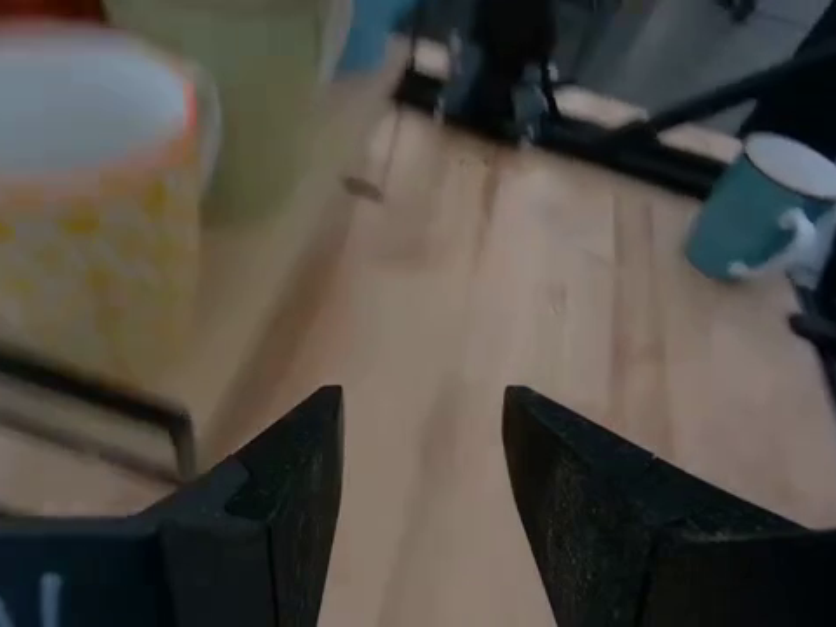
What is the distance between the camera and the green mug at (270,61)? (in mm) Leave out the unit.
222
